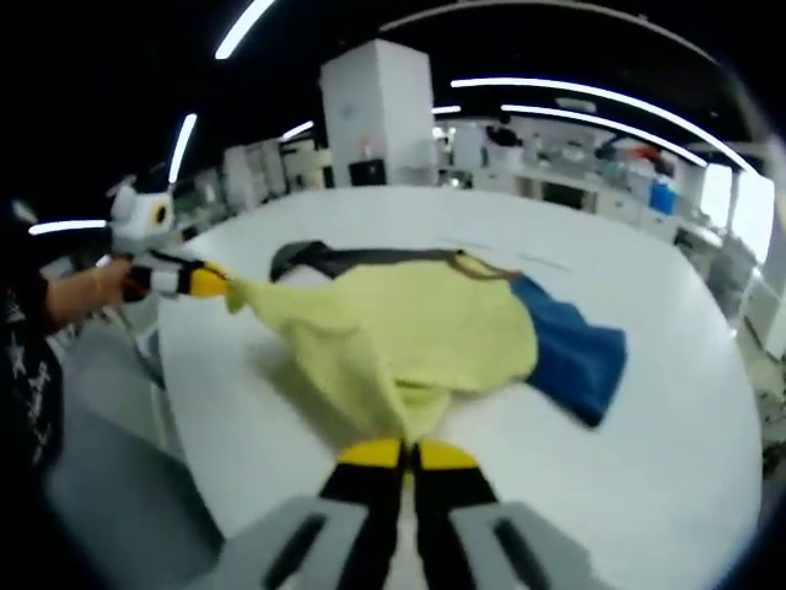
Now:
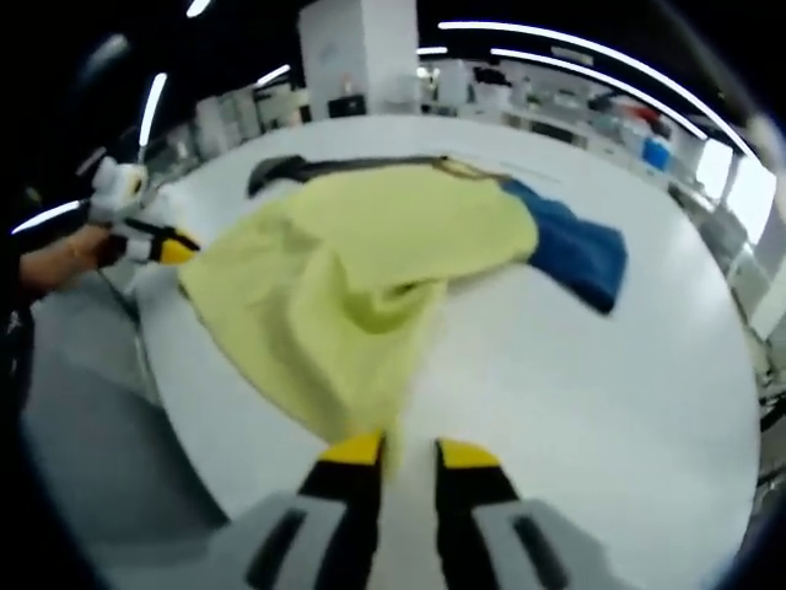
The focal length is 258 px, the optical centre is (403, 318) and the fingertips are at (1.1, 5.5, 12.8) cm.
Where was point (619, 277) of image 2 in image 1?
[613, 386]
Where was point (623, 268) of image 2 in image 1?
[620, 372]
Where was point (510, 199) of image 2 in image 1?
[518, 305]
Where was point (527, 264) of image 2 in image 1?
[525, 383]
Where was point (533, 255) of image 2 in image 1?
[531, 374]
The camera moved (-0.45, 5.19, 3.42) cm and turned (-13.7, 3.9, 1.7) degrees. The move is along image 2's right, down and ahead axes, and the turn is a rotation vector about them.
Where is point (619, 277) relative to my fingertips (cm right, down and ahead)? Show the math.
Match in image 1: (613, 386)
Lens distortion: too large to triangulate
Depth by eye ≈ 17.2 cm
Right of the camera ≈ 19.6 cm
Down from the camera ≈ -3.7 cm
From the fingertips = (right, down, depth) − fingertips = (19.6, -3.7, 17.2) − (1.1, 5.5, 12.8) = (18.5, -9.2, 4.4) cm
Between the fingers? no
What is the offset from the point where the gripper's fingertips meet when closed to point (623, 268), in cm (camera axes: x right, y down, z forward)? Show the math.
Match in image 1: (620, 372)
Lens distortion: too large to triangulate
Depth by eye ≈ 17.9 cm
Right of the camera ≈ 21.2 cm
Down from the camera ≈ -4.8 cm
From the fingertips = (right, down, depth) − fingertips = (21.2, -4.8, 17.9) − (1.1, 5.5, 12.8) = (20.1, -10.3, 5.1) cm
Between the fingers? no
